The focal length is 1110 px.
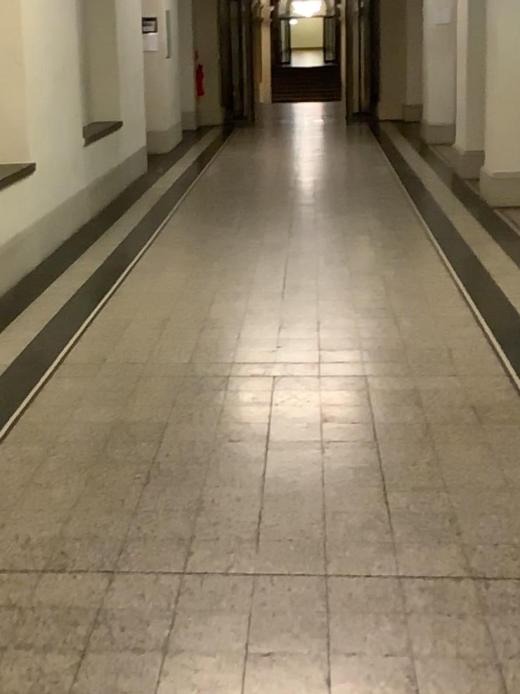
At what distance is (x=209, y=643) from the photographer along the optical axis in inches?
113

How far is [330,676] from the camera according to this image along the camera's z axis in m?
2.74

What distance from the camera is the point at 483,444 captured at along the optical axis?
4.15m

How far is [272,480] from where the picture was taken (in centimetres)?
386

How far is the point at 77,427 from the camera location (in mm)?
4352

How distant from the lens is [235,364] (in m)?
5.04
